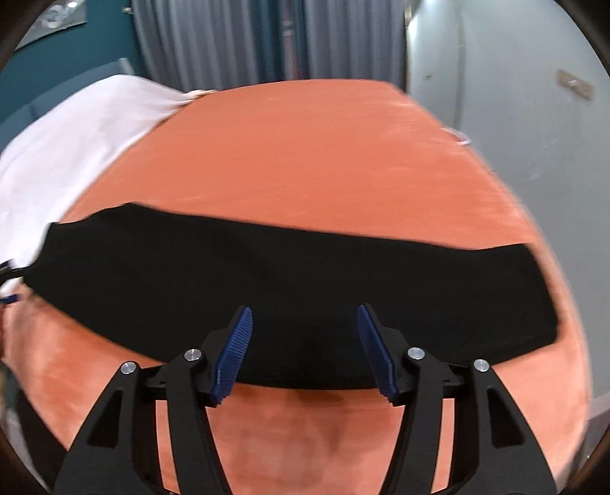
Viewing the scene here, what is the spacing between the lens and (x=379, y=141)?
0.50 meters

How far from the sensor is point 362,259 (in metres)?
0.26

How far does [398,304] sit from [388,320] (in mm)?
21

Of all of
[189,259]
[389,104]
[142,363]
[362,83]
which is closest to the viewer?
[142,363]

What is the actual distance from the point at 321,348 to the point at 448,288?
14.7 cm

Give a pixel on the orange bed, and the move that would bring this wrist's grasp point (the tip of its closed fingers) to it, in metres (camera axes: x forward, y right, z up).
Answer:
[305, 152], offset (0.344, 0.000, 0.246)

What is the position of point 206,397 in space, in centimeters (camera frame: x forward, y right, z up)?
(6.4, -3.4, -5.0)

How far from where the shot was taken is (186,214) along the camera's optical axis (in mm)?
333

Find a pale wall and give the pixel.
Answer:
(496, 76)

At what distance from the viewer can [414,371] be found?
0.07 meters

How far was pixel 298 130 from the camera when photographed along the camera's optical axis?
1.863 ft

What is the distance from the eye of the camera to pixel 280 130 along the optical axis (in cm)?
58.1

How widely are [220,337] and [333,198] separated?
30.2cm

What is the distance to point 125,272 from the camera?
0.854ft

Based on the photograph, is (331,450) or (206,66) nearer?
(331,450)

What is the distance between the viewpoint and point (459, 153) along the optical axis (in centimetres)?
47.5

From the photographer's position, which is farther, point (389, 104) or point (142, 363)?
point (389, 104)

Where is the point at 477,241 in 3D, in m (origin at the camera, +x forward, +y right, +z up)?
(0.273, 0.246, 0.014)

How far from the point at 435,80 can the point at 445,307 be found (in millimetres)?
2278
